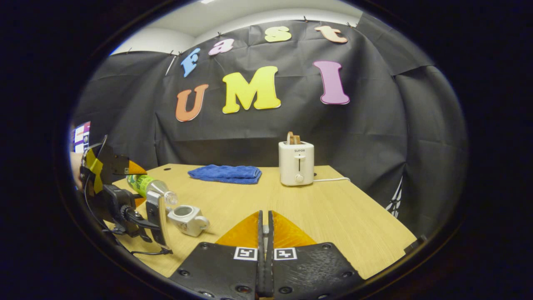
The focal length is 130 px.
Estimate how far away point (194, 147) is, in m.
0.81
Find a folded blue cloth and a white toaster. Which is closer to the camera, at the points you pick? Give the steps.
Folded blue cloth: pixel (225, 174), depth ≈ 57.7 cm
White toaster: pixel (295, 162), depth ≈ 45.6 cm
Comparison: 45.6 < 57.7
Closer: white toaster
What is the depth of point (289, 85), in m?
0.63
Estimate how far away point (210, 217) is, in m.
0.28
